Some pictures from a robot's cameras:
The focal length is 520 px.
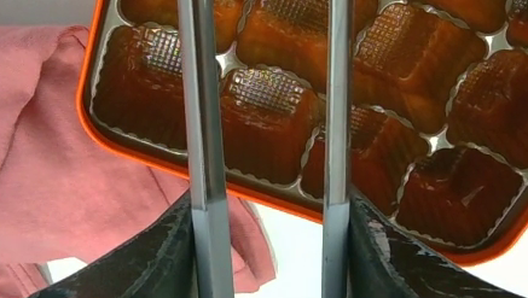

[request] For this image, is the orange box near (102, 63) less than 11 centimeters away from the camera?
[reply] nope
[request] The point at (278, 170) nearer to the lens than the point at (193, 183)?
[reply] nope
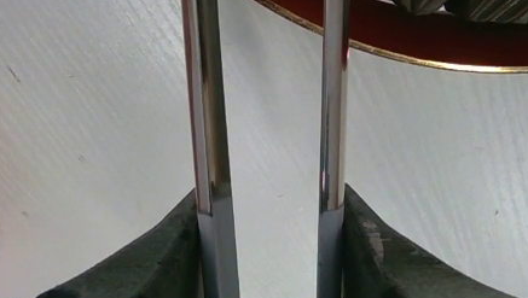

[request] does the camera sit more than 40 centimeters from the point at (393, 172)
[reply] nope
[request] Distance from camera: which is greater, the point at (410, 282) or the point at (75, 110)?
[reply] the point at (75, 110)
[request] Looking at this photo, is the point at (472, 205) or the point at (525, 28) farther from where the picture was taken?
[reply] the point at (472, 205)
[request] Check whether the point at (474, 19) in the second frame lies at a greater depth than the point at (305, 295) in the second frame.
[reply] nope
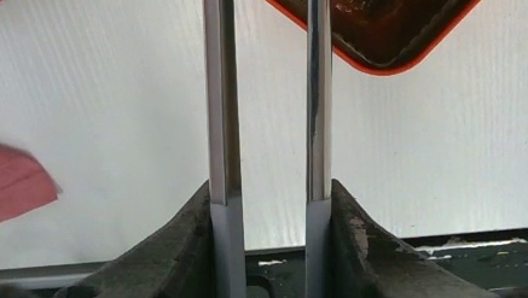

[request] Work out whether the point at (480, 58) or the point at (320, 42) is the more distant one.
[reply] the point at (480, 58)
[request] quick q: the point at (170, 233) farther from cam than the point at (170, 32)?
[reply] nope
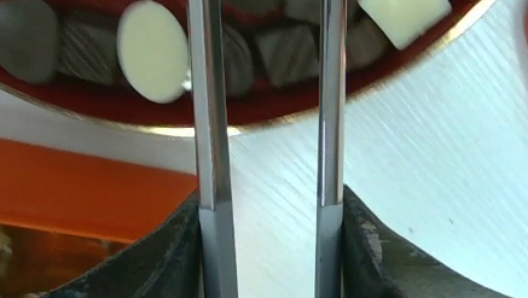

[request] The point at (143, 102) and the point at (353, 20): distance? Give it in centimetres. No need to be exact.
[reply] 9 centimeters
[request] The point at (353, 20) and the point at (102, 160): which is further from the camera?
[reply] the point at (102, 160)
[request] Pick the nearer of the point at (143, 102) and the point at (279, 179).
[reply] the point at (143, 102)
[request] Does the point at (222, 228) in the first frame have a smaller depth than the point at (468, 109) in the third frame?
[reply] yep
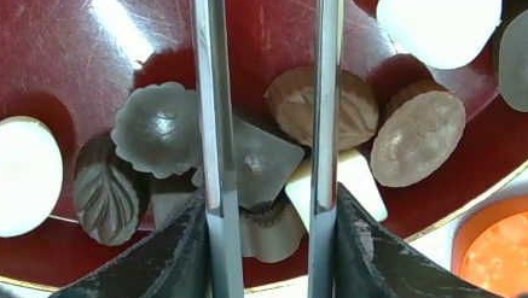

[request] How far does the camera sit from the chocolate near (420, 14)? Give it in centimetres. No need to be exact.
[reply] 14 centimeters
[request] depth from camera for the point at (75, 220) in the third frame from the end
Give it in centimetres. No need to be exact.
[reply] 34 centimeters
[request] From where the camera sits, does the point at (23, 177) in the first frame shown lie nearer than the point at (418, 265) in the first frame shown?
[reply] nope
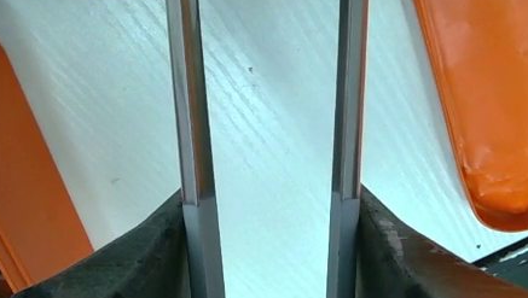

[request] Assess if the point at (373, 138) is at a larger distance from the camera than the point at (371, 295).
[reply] yep
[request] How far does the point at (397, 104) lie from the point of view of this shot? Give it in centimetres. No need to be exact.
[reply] 23 centimeters
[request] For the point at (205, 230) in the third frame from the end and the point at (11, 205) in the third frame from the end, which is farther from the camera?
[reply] the point at (11, 205) in the third frame from the end
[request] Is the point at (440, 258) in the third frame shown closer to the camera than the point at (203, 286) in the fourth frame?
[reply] nope
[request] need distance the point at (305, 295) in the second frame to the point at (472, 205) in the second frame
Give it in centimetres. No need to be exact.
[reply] 9 centimeters
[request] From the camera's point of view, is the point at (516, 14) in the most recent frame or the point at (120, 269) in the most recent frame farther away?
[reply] the point at (516, 14) in the most recent frame
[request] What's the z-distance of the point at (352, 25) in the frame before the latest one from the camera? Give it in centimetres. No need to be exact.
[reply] 16 centimeters
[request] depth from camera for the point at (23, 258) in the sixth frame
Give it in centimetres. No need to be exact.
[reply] 20 centimeters
